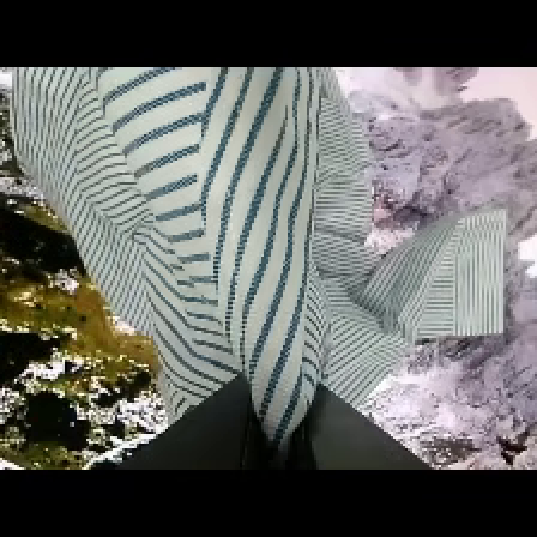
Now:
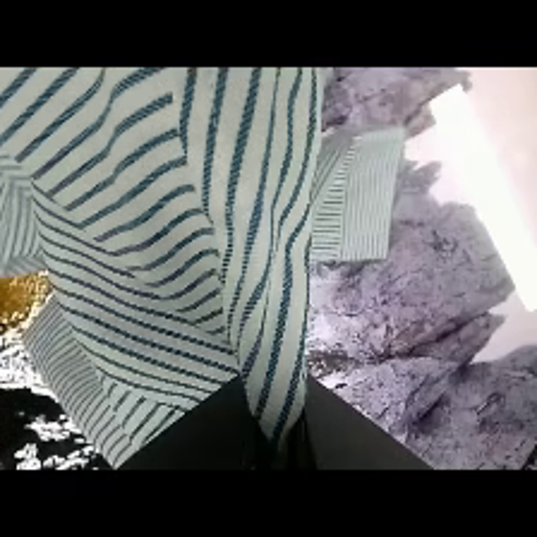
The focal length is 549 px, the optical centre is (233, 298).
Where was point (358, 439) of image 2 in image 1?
on the gripper
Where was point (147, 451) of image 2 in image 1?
on the gripper
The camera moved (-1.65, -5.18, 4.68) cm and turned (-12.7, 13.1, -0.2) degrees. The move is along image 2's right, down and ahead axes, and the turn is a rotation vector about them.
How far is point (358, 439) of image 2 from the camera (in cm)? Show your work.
Same point in image 1: it moves with the camera, so can't triangulate
Estimated depth ≈ 11.5 cm
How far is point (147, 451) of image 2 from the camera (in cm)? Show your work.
Same point in image 1: it moves with the camera, so can't triangulate
Estimated depth ≈ 10.8 cm
